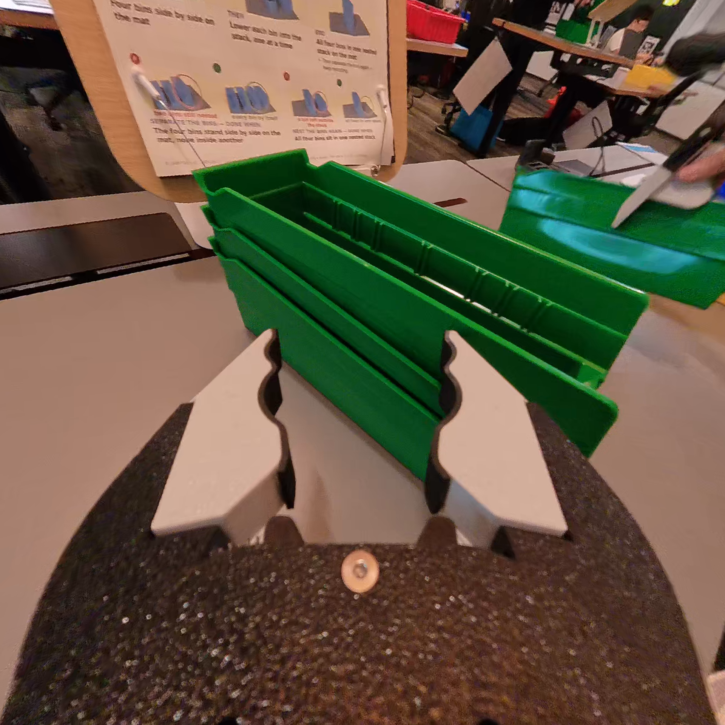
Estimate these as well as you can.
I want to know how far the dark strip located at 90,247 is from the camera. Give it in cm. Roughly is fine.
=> 36cm
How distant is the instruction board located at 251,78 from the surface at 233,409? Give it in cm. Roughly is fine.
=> 36cm
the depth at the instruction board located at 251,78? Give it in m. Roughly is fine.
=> 0.29m
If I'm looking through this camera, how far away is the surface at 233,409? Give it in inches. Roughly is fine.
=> 3in
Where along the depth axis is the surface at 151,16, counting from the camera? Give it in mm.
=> 242mm
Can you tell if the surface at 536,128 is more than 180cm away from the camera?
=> Yes
